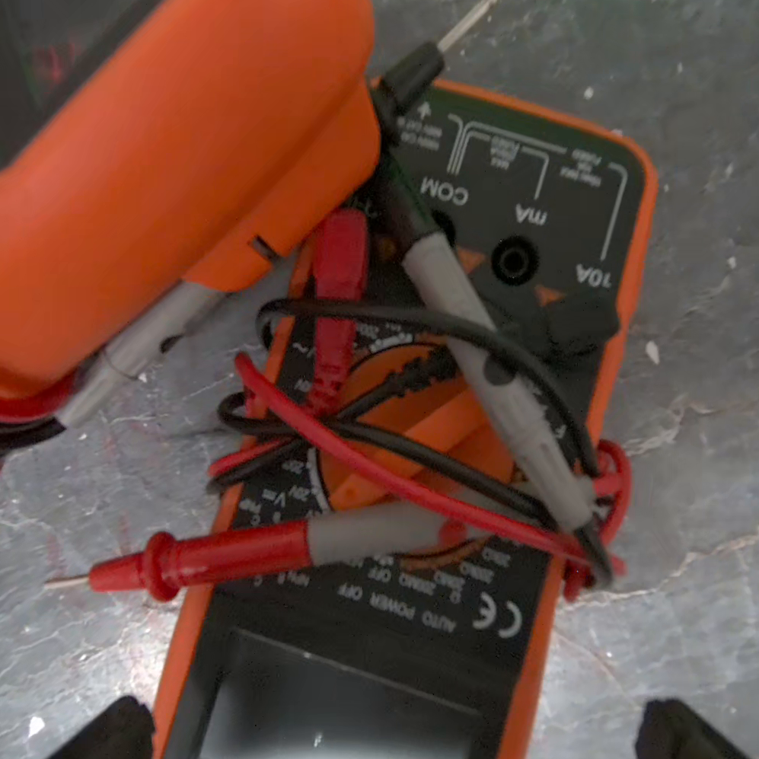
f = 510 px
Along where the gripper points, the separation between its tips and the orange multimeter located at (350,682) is 13 millimetres.
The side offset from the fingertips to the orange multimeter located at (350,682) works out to 13 millimetres to the left.
